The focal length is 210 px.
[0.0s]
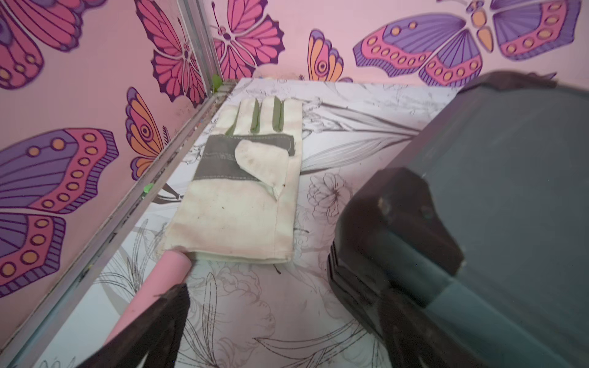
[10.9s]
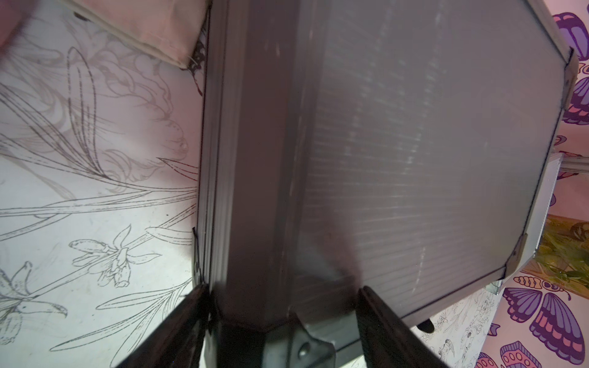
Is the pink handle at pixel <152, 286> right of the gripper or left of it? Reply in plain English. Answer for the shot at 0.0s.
Hmm, left.
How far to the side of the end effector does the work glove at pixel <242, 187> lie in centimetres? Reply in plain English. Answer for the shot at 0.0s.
About 4.7 cm to the left.
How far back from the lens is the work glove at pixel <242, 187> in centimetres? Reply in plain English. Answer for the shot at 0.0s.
Estimated at 22.6 cm.
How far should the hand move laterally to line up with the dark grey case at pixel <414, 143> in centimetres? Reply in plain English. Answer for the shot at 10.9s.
Roughly 5.8 cm to the right.
